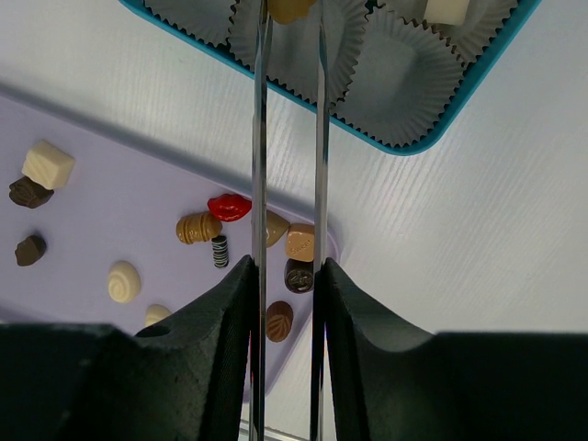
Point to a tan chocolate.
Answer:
(291, 10)

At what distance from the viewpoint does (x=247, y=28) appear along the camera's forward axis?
0.199m

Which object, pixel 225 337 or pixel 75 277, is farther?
pixel 75 277

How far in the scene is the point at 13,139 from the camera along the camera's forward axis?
0.261m

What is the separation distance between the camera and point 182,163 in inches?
10.21

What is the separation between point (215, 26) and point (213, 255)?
0.160 meters

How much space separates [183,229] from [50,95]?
5.06 inches

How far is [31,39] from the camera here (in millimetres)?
231

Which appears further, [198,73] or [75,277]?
[75,277]

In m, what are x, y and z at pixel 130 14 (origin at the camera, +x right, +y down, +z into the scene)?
(-0.102, -0.127, 0.219)

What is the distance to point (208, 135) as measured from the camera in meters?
0.249

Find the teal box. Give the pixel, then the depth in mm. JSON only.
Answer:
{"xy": [432, 141], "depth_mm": 180}

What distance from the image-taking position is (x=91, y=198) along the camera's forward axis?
0.277 metres

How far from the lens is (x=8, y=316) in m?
0.342

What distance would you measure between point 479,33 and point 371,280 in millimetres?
182

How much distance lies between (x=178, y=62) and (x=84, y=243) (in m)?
0.170

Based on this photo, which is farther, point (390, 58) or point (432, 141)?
point (390, 58)

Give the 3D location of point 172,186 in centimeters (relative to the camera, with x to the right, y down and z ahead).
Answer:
(-9.1, -2.5, 26.6)

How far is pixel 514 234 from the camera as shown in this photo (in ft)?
0.854
